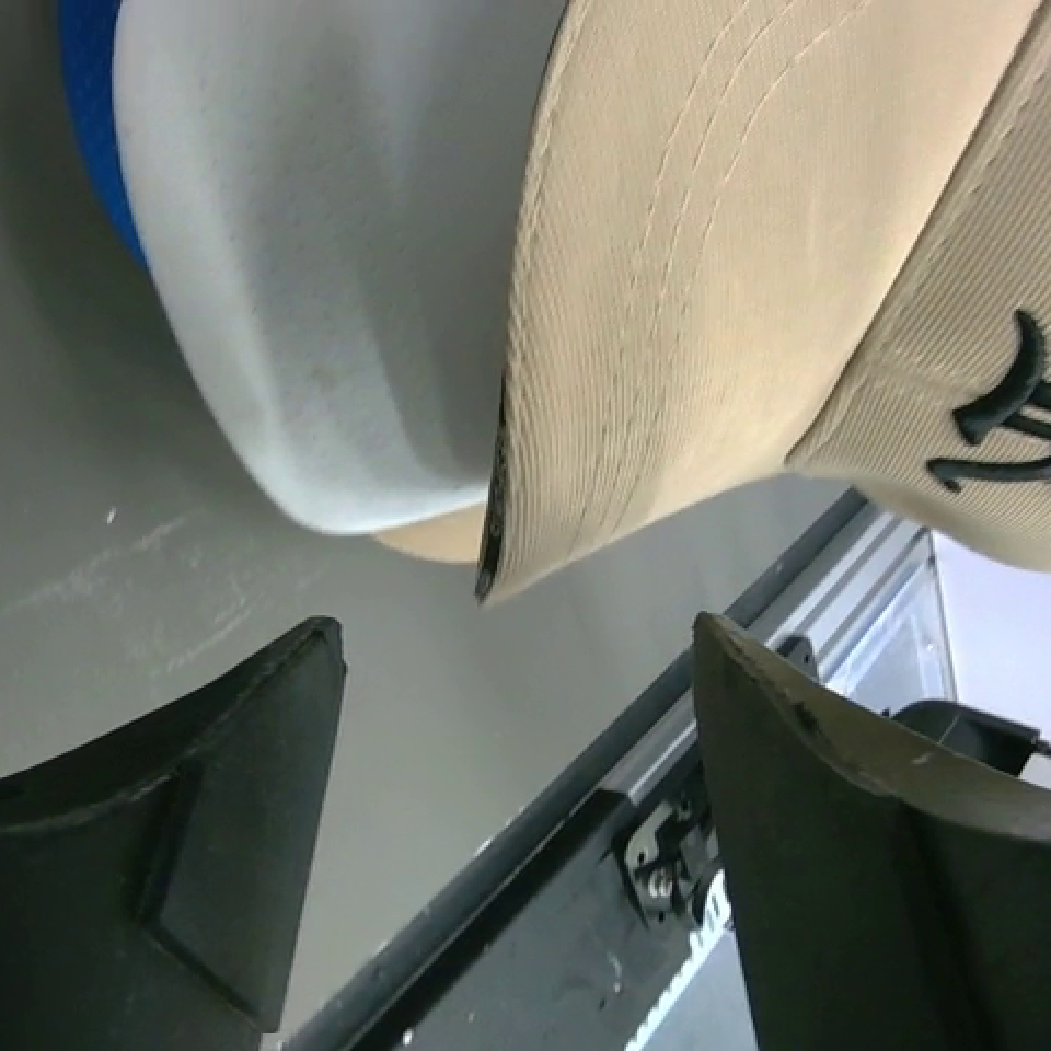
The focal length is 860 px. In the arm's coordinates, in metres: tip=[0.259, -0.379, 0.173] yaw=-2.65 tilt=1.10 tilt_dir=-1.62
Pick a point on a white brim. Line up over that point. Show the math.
White brim: at (322, 287)
Spot straight below the gripper: (158, 592)
Error right in the image ~ -0.015 m (measured in the arm's xy plane; from this camera angle, the point appears right of the landing spot)
Error up in the image ~ 0.065 m
Image right, in the arm's axes = (cos(yaw), sin(yaw)) = (cos(-2.65), sin(-2.65)) = (-0.882, -0.472)
Image up, in the arm's axes = (-sin(yaw), cos(yaw)) = (0.472, -0.882)
Move = error right * image right + error up * image up = -0.015 * (-0.882, -0.472) + 0.065 * (0.472, -0.882) = (0.044, -0.050) m
Goal = tip + move = (0.259, -0.379) + (0.044, -0.050) = (0.303, -0.429) m
Length of the move = sqrt(0.044**2 + (-0.050)**2) = 0.067 m
Lined up already (within 0.02 m)? 0.067 >= 0.02, so no
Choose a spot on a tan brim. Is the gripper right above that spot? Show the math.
Tan brim: at (671, 373)
Spot straight below the gripper: (158, 592)
Error right in the image ~ 0.006 m
Error up in the image ~ 0.042 m
Image right, in the arm's axes = (cos(yaw), sin(yaw)) = (cos(-2.65), sin(-2.65)) = (-0.882, -0.472)
Image up, in the arm's axes = (-sin(yaw), cos(yaw)) = (0.472, -0.882)
Move = error right * image right + error up * image up = 0.006 * (-0.882, -0.472) + 0.042 * (0.472, -0.882) = (0.015, -0.040) m
Goal = tip + move = (0.259, -0.379) + (0.015, -0.040) = (0.274, -0.419) m
Length of the move = sqrt(0.015**2 + (-0.040)**2) = 0.043 m
Lined up (within 0.02 m)? 0.043 >= 0.02, so no
